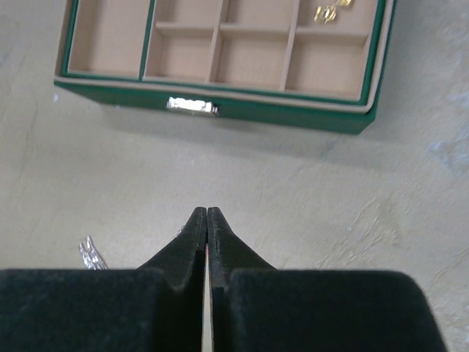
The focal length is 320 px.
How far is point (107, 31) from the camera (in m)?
0.249
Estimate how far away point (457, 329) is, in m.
0.219
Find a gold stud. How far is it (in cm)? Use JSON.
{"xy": [322, 17], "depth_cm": 20.2}
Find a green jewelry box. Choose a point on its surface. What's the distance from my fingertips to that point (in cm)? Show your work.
Where the fingertips would meet: pixel (206, 213), depth: about 15.0 cm
Green jewelry box: pixel (223, 59), depth: about 22.1 cm
Ahead = object depth - fingertip depth = 22.1 - 15.0 = 7.1 cm
Right of the fingertips: about 1.0 cm
Down from the fingertips: about -10.0 cm
Total distance = sqrt(ahead^2 + right^2 + down^2) = sqrt(7.1^2 + 1.0^2 + (-10.0)^2) = 12.3 cm
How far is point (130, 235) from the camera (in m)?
0.288
